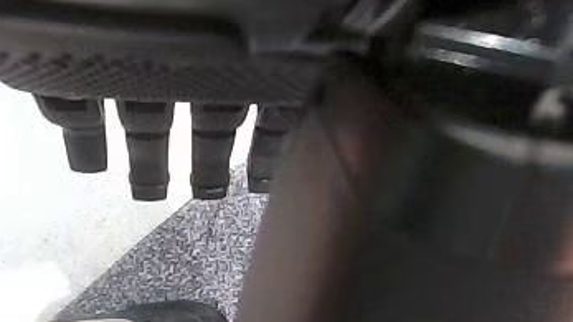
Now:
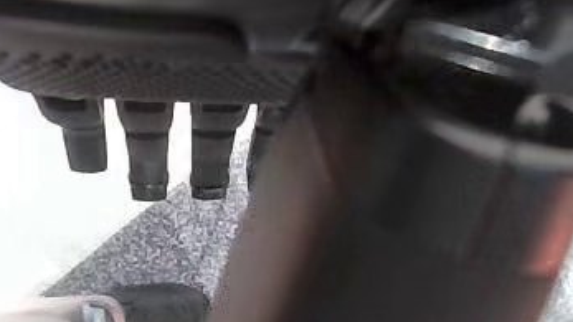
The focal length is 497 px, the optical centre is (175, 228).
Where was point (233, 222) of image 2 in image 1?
[247, 236]
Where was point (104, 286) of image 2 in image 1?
[119, 305]
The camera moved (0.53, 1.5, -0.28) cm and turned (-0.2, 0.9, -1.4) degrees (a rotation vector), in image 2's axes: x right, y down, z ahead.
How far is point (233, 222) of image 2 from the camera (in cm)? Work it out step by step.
Same point in image 1: (247, 236)
Lens distortion: small
Without the rotation = (247, 236) rotated by (0.2, -0.9, 1.4) degrees = (239, 236)
Disparity in y = 236 - 222 = 14 px
Pixels from centre = 236 - 228 = 8 px
Depth = (focal length * move down - pixels from centre * move ahead) / disparity = (497 * 1.5 - 8 * (-0.28)) / 14 = (745.5 - (-2.24)) / 14 = 747.74 / 14 = 53.4 cm
